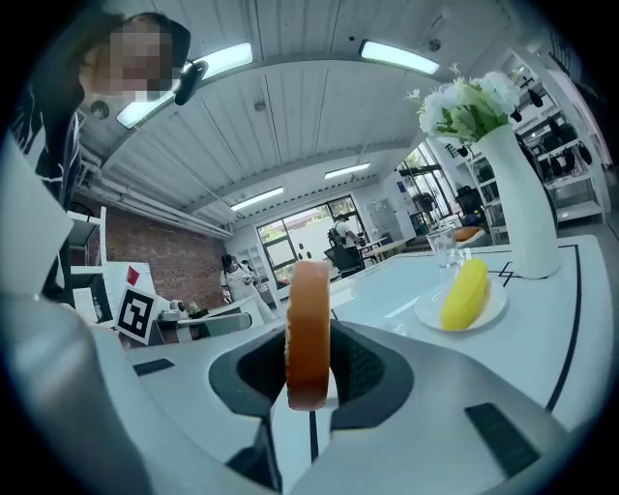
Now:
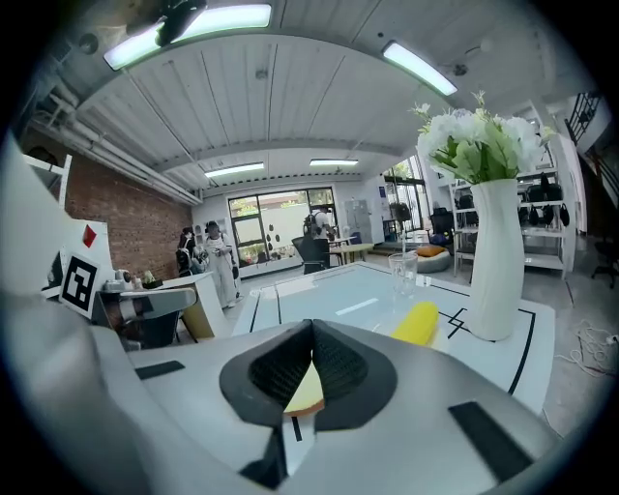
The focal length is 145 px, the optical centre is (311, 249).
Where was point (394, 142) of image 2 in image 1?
[398, 135]
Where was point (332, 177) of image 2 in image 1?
[348, 185]
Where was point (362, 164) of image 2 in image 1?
[374, 165]
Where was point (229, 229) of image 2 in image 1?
[262, 255]
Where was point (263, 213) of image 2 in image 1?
[291, 234]
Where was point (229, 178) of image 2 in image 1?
[253, 208]
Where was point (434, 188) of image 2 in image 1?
[452, 169]
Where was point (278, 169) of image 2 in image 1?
[296, 190]
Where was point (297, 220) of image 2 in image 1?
[324, 234]
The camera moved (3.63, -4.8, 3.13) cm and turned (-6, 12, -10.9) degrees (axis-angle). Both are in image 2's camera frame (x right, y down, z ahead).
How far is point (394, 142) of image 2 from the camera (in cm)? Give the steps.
Same point in image 1: (398, 135)
Lens distortion: too large to triangulate
Estimated depth ≈ 284.2 cm
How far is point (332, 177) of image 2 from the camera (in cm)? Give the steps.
Same point in image 1: (348, 185)
Lens distortion: small
Corrected for the turn = (348, 185) rotated by (6, -12, 10.9) degrees = (331, 175)
Shift in y = 175 - 177 = -2 px, too small to triangulate
Estimated depth ≈ 458.1 cm
